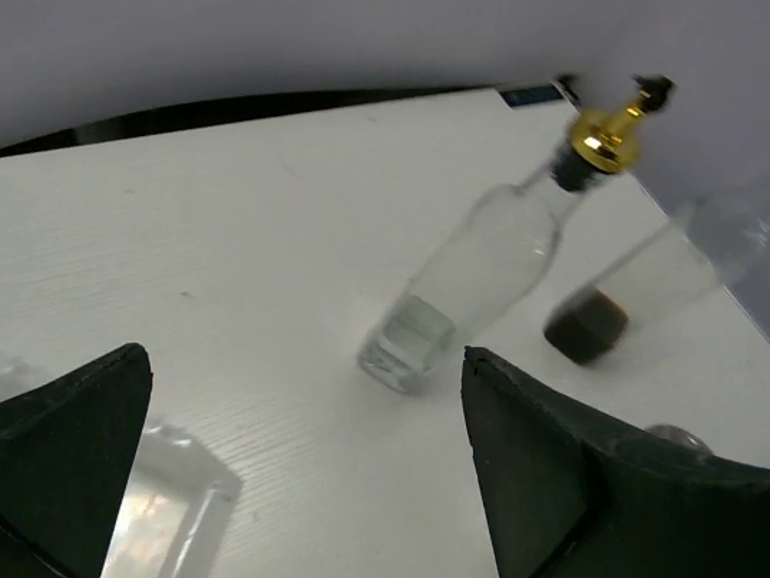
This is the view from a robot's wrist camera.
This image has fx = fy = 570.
- How far apart are the jaw tips and the gold pourer? Round it.
- About 19 cm straight-line.
